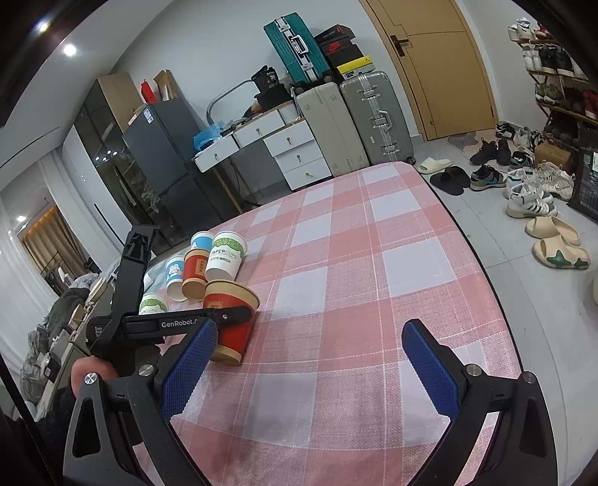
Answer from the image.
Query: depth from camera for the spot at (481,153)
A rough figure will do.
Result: 110 cm
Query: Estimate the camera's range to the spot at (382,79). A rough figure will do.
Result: 113 cm
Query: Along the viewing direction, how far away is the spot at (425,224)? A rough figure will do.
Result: 29 cm
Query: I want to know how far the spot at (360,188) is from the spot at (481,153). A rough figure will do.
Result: 137 cm
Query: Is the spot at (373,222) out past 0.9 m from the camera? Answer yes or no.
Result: no
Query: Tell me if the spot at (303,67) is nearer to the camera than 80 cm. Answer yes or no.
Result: no
